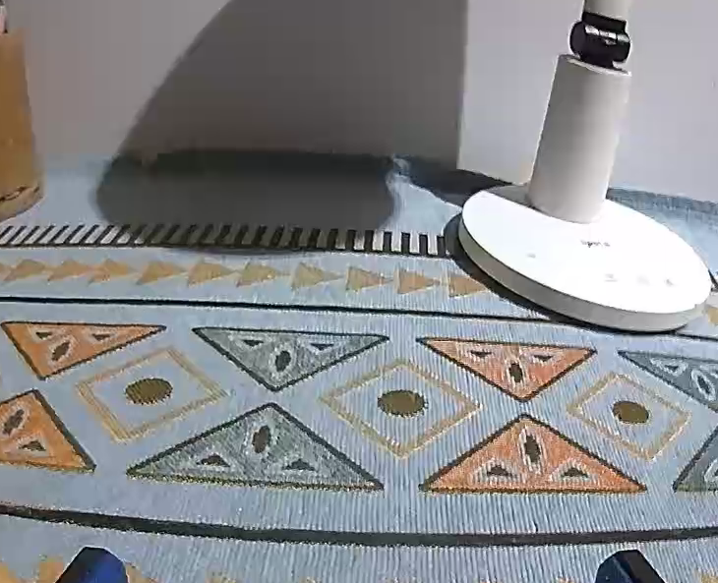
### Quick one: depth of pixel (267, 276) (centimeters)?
Pixel (267, 276) lies at roughly 30.4 cm from the camera.

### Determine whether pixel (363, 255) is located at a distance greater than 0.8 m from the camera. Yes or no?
no

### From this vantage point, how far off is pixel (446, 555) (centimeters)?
Seen from the camera, pixel (446, 555) lies at a depth of 17.0 cm.

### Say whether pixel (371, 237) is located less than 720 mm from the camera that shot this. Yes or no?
yes

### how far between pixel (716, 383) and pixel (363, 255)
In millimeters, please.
Between pixel (716, 383) and pixel (363, 255), the distance is 198 mm.

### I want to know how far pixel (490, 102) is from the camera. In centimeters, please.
The range from the camera to pixel (490, 102) is 40.3 cm.

